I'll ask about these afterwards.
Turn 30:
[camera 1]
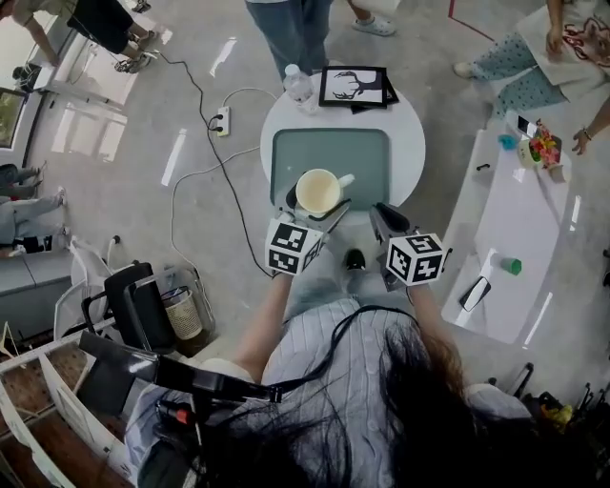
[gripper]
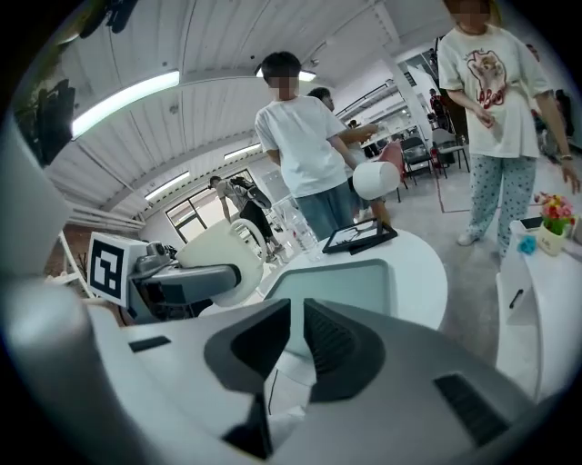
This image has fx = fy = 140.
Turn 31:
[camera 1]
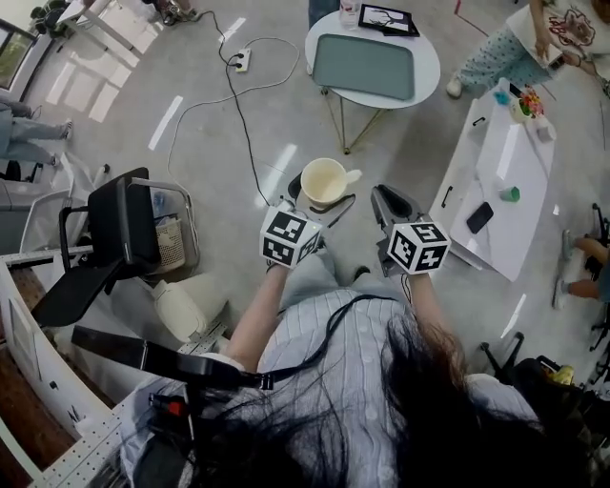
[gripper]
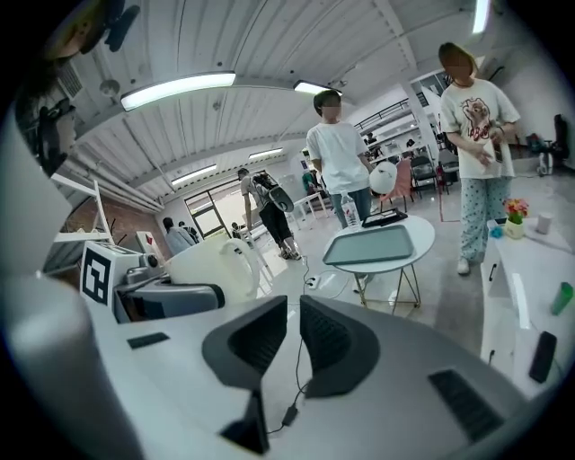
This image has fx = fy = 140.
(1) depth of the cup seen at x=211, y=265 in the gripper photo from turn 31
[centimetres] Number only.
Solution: 11.4
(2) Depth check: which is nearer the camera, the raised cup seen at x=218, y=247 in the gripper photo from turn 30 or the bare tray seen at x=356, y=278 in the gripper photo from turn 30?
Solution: raised cup
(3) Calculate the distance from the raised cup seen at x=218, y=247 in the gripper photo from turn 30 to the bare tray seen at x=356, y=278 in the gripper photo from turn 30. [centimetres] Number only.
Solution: 29.9
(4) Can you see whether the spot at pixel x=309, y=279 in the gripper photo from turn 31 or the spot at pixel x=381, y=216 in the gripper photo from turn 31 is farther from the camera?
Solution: spot at pixel x=309, y=279 in the gripper photo from turn 31
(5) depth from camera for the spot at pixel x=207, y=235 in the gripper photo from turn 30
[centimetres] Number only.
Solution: 12.6
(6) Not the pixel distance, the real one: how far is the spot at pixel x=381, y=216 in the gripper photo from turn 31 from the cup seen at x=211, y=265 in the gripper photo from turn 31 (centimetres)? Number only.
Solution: 79.5
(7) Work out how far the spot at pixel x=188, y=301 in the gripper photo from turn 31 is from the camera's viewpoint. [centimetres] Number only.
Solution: 8.8
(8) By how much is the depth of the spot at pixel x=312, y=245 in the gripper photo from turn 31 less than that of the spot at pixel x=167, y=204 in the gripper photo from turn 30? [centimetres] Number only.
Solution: 95.4
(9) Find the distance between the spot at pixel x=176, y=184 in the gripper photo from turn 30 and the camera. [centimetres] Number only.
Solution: 321.8
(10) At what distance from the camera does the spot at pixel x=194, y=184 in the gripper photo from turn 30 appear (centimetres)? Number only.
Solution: 378.4
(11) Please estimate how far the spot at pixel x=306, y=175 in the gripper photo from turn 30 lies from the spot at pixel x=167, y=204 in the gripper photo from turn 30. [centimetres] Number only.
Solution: 490.0
